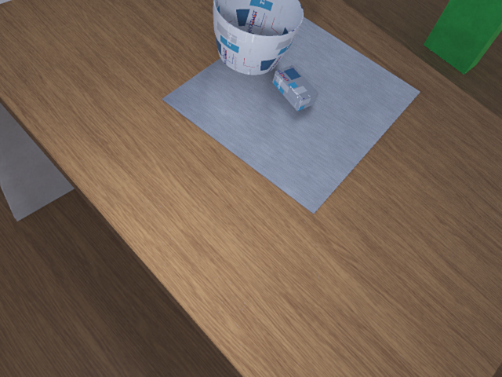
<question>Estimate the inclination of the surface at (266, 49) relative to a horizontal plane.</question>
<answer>82°</answer>
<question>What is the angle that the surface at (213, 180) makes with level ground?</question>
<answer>0°</answer>
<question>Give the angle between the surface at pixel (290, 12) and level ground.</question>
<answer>82°</answer>
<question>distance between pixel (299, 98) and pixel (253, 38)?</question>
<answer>14.9 centimeters</answer>
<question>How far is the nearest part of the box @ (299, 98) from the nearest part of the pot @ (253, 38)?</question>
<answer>1.9 centimeters</answer>
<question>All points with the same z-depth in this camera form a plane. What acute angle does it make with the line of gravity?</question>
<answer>55°</answer>
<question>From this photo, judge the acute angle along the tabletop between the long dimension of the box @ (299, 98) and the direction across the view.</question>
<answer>56°</answer>
